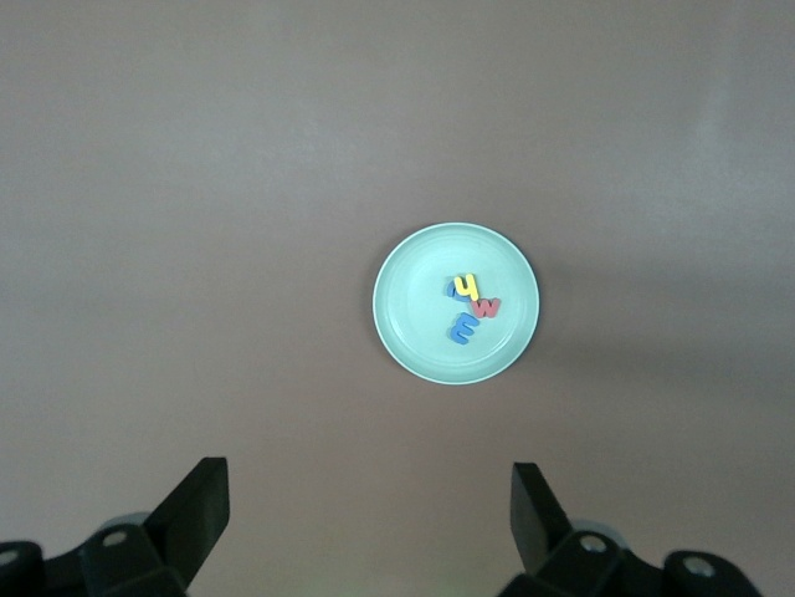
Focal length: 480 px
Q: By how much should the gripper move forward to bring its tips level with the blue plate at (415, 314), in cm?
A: 44.7
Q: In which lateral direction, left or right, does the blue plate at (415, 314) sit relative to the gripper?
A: right
